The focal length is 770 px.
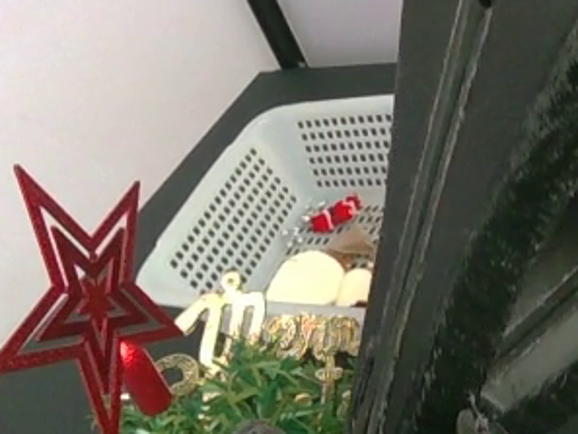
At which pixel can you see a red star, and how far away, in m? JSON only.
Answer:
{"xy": [86, 300], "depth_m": 0.240}

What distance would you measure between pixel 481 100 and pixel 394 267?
25mm

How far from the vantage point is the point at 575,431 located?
1.684 feet

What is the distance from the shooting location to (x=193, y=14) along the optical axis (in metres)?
1.039

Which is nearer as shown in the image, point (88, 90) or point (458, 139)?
point (458, 139)

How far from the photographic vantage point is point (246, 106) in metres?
1.086

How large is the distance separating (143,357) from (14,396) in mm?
621

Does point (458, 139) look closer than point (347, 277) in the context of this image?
Yes

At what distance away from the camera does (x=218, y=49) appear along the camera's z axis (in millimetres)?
1080

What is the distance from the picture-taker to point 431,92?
0.096m

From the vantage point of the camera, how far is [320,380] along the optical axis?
1.057ft

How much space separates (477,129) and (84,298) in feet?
0.582

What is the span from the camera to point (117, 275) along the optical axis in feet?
0.839

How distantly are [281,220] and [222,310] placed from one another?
0.473 m

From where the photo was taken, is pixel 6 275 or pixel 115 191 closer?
pixel 6 275

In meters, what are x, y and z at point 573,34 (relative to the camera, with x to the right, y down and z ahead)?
(0.028, -0.018, 0.073)

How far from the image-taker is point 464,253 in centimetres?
8.5

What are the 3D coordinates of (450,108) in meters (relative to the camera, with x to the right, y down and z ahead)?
(0.020, -0.014, 0.093)
